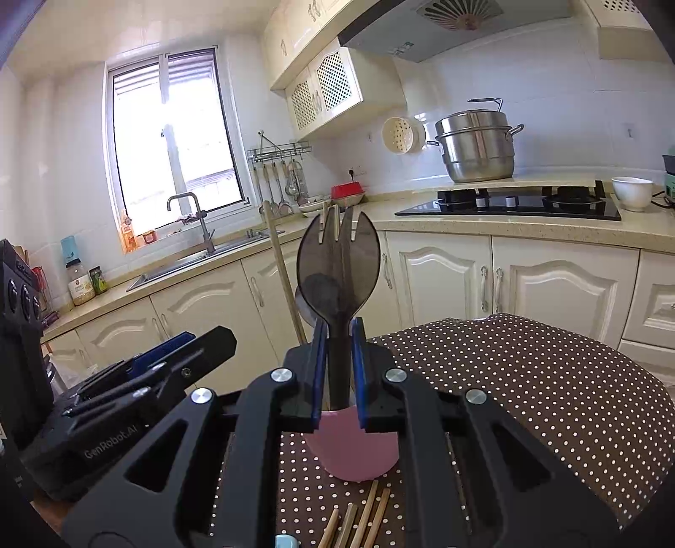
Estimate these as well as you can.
[INFO] closest to lens, point 243,345 or the steel steamer pot located at 475,146: the steel steamer pot located at 475,146
[INFO] depth of point 367,358: 9.1 centimetres
[INFO] the pink cup located at 352,455-to-point 479,169 depth gap: 58.4 centimetres
[INFO] point 169,357 depth value: 9.9 centimetres
[INFO] 3D distance between the black hob located at 511,205 and the steel steamer pot located at 475,146: 25.8 centimetres
